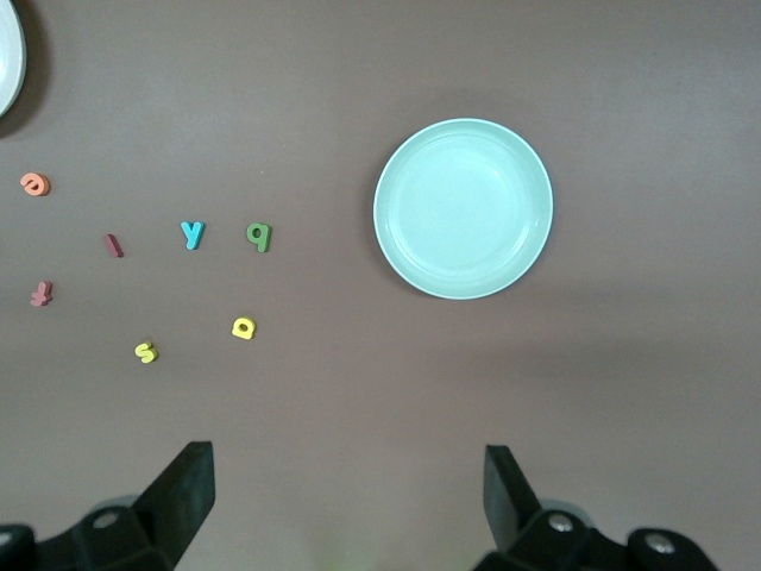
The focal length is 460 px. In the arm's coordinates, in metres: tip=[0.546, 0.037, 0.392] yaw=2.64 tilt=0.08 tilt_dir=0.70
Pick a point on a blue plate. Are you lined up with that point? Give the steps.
Blue plate: pixel (464, 195)
Where the gripper would land: (380, 273)
Gap right in the image ≈ 0.098 m
Gap up in the image ≈ 0.090 m
Image right, in the arm's axes = (cos(yaw), sin(yaw)) = (cos(2.64), sin(2.64)) = (-0.877, 0.481)
Image up, in the arm's axes = (-sin(yaw), cos(yaw)) = (-0.481, -0.877)
Move = gap right × image right + gap up × image up = 0.098 × (-0.877, 0.481) + 0.090 × (-0.481, -0.877) = (-0.129, -0.032) m
Goal = tip + move = (0.546, 0.037) + (-0.129, -0.032) = (0.417, 0.005) m
Length of the move = √((-0.129)² + (-0.032)²) = 0.133 m
Lined up (within 0.02 m)? 0.133 ≥ 0.02, so no
